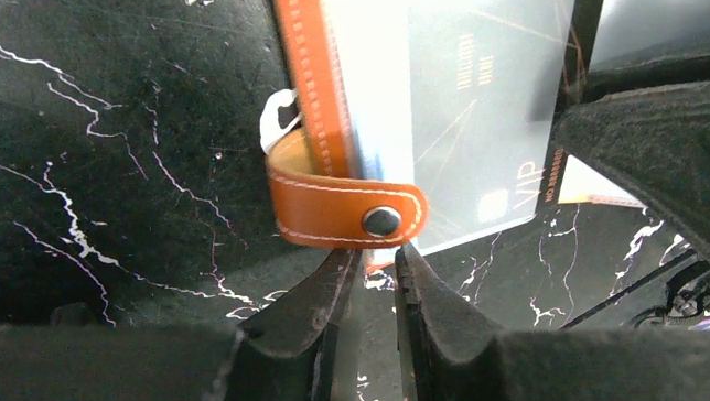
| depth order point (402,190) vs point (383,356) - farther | Point (383,356). |
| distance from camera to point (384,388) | 23.3 cm. |
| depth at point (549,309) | 25.5 cm. |
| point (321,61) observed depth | 11.1 cm. |
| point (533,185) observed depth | 16.2 cm. |
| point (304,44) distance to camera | 10.8 cm. |
